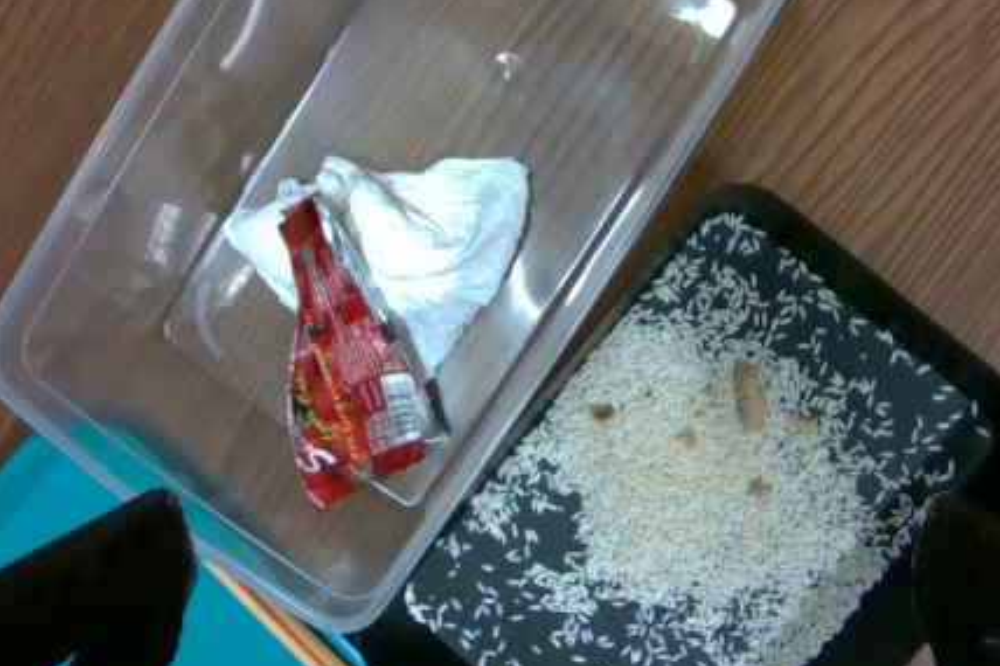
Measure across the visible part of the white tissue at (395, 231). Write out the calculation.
Actual span ≈ 11.3 cm
Edges: (287, 180), (500, 281)
Span in pixels = √((500 - 287)² + (281 - 180)²) = 236 px
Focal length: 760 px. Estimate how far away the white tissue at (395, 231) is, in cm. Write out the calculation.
Distance = focal length × actual span / span in pixels = 760 × 11.3 / 236 = 36.4 cm
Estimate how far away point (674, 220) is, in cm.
35.9
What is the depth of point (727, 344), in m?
0.35
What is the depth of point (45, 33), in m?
0.39
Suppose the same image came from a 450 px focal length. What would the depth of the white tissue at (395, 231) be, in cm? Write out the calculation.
Distance = focal length × actual span / span in pixels = 450 × 11.3 / 236 = 21.5 cm
